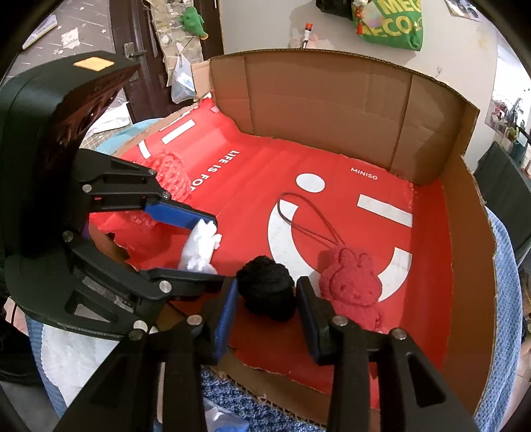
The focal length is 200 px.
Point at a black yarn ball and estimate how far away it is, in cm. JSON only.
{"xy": [267, 292], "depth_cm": 10.6}
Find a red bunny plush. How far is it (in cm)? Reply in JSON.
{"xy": [351, 285], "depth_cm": 10.8}
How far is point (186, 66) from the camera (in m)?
0.830
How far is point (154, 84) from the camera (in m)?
0.840
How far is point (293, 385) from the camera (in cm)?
9.0
